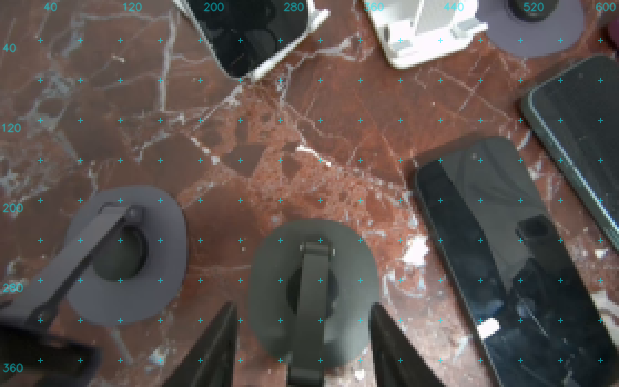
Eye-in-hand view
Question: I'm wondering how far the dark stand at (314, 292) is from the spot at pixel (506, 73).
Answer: 8.0 inches

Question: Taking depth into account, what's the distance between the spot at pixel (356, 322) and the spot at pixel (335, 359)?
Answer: 0.9 inches

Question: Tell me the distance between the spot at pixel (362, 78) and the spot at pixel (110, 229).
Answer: 7.4 inches

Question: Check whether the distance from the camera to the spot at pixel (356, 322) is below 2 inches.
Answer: no

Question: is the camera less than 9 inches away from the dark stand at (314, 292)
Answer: yes

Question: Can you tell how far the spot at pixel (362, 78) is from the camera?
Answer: 6.4 inches

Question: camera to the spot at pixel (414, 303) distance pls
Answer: 5.4 inches

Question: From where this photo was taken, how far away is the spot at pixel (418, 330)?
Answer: 5.3 inches

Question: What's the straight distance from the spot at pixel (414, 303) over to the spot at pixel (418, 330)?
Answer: 0.6 inches

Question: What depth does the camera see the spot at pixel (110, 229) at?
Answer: 4.9 inches

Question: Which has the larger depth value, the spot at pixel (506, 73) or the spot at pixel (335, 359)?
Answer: the spot at pixel (506, 73)

